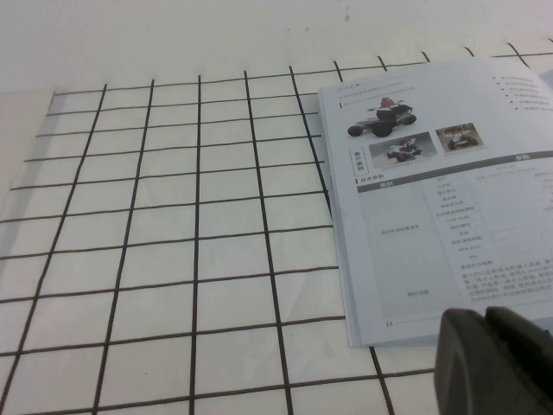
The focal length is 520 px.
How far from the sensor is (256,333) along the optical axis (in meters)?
0.301

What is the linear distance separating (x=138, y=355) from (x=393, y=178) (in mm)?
212

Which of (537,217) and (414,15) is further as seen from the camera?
(414,15)

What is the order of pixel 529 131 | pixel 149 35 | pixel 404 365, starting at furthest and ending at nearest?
pixel 149 35 > pixel 529 131 > pixel 404 365

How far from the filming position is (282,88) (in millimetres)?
525

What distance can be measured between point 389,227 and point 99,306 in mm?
191

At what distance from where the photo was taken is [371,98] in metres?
0.468

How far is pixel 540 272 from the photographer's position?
0.975 ft

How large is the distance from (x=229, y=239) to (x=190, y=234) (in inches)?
1.12

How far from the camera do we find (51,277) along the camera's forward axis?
34.4 cm

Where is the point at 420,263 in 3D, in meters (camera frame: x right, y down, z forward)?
(0.090, 0.030, 0.320)

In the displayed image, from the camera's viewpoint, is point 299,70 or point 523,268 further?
point 299,70

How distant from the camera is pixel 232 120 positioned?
0.483 m

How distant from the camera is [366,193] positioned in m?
0.376

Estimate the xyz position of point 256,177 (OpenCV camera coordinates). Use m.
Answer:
(-0.014, -0.029, 0.414)

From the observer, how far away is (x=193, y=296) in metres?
0.324

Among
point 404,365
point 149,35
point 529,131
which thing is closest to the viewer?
point 404,365

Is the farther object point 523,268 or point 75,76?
point 75,76

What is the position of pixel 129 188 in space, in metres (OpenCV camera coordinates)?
(-0.114, -0.020, 0.412)

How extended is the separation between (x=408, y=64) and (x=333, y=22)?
91 millimetres

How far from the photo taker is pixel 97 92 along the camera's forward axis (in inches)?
21.06

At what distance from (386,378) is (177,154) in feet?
0.854

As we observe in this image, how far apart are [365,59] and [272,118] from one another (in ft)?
0.494
